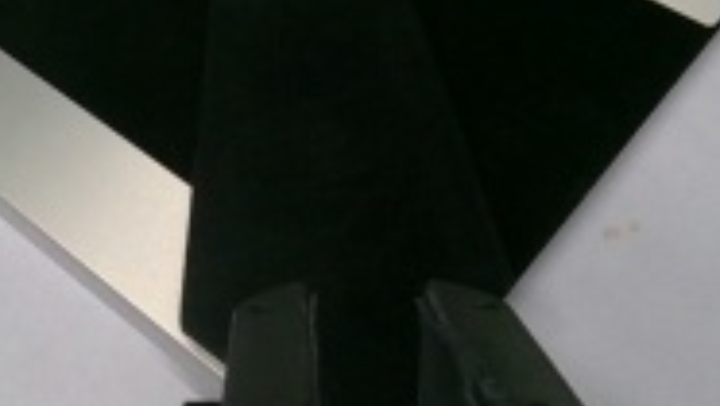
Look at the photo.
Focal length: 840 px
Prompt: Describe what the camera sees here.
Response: Two dark gripper fingers reach in from the bottom edge, over a large, very dark area that fills the middle of the view. A flat, pale metallic-looking piece with a straight edge lies on the left, and a small pale corner shows at the top right. The surface around them is a plain light grey or white, with a couple of faint brownish marks on the right.

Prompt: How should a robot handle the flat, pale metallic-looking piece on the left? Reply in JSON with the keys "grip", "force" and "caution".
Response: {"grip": "hold it by a free outer edge", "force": "gentle but firm", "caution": "avoid scraping its smooth face, and check whether it is attached to the dark part before lifting"}

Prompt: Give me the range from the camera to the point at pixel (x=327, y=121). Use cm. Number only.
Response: 19.5

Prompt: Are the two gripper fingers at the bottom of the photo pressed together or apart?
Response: Apart

